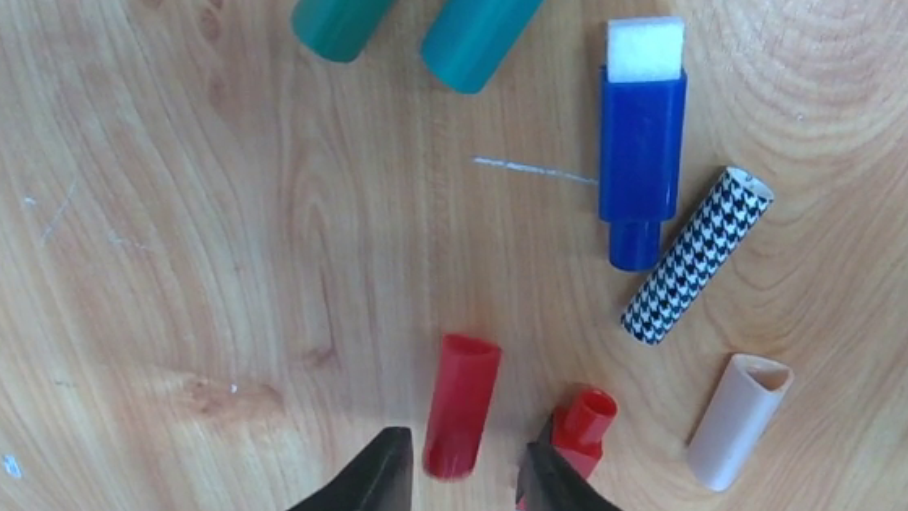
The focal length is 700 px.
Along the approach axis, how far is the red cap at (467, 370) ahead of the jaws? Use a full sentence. Counting only the direction the gripper points, the red cap at (467, 370) is ahead of the jaw tips by 13 mm.
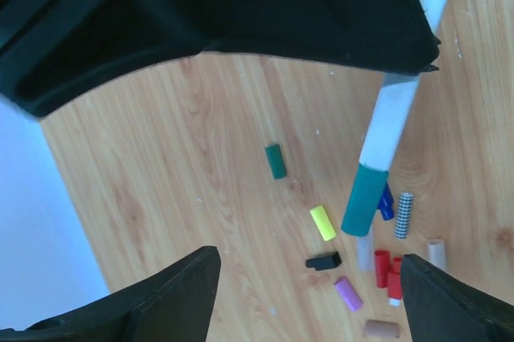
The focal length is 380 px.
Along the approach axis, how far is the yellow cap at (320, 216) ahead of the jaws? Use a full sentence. Counting only the direction the gripper points, the yellow cap at (320, 216) is ahead of the jaw tips by 124 mm.
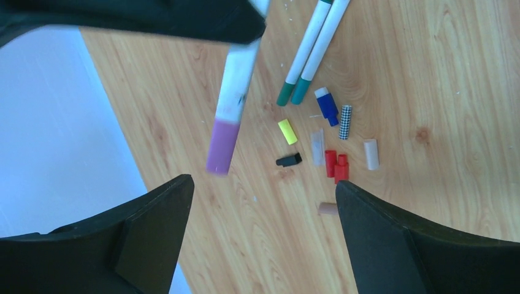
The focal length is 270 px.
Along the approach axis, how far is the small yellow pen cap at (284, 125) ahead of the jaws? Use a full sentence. Counting only the direction the gripper points, the small yellow pen cap at (284, 125) is ahead of the jaw tips by 146 mm.
